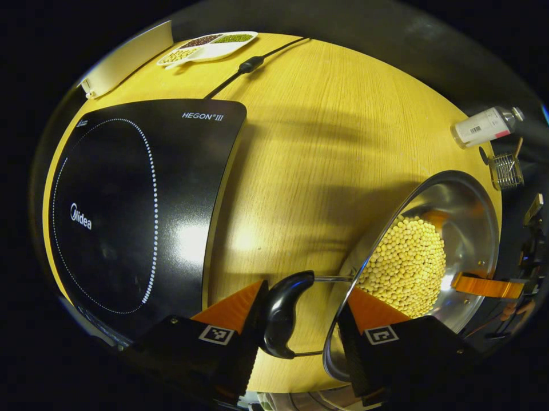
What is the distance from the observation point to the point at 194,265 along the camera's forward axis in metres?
0.104

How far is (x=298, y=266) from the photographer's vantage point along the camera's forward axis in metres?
0.150

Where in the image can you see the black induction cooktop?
[123, 200]

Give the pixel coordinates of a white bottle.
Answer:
(483, 127)

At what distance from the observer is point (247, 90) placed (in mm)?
167

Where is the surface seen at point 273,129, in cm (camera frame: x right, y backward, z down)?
(-0.3, -16.0, -8.1)

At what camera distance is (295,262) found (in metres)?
0.150

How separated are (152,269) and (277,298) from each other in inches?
3.56

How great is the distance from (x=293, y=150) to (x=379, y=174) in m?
0.092

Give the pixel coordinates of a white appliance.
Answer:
(123, 57)

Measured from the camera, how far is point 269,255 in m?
0.150

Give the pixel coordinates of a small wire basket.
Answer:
(506,170)

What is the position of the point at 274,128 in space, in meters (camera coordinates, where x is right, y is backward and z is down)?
(-0.002, -0.160, -0.084)

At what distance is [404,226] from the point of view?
152mm

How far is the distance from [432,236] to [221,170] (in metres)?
0.229

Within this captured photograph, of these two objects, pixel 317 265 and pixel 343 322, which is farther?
pixel 317 265

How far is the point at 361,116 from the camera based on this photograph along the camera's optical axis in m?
0.169

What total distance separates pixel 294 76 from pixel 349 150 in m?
0.133

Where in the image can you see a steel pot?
(452, 211)

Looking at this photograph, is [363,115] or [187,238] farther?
[363,115]

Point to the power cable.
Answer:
(246, 65)

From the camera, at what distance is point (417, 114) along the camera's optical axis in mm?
183

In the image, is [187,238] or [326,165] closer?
[187,238]
